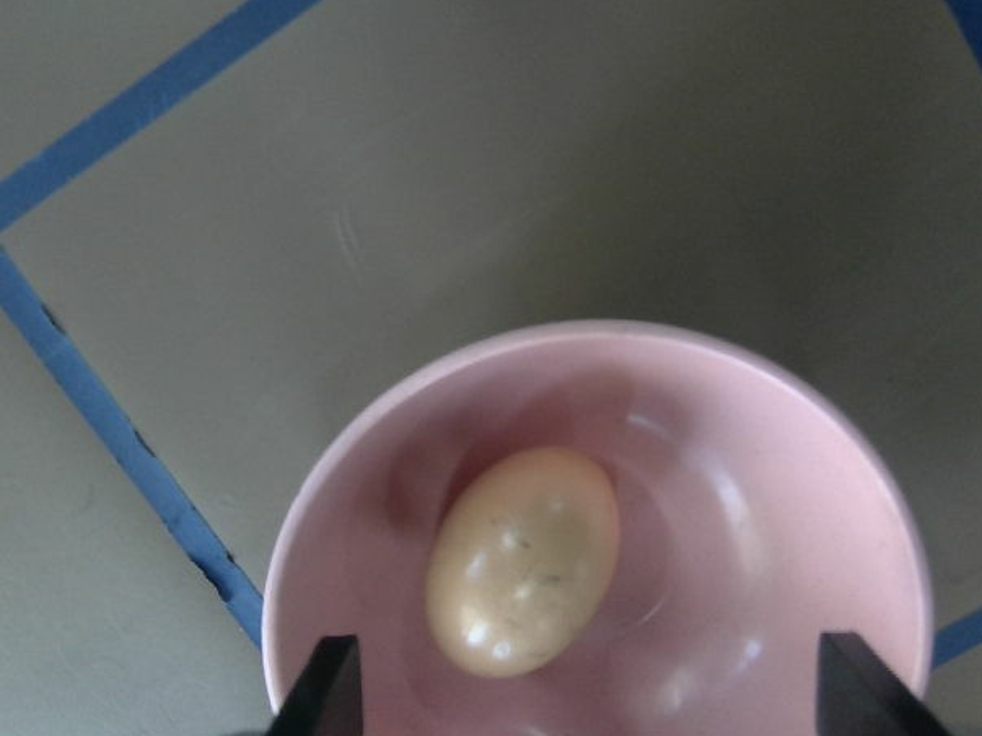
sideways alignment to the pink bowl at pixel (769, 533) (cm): 4.8 to the right
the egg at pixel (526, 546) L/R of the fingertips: left
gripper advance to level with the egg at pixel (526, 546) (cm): 1.9
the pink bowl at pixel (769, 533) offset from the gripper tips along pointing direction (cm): 2.7
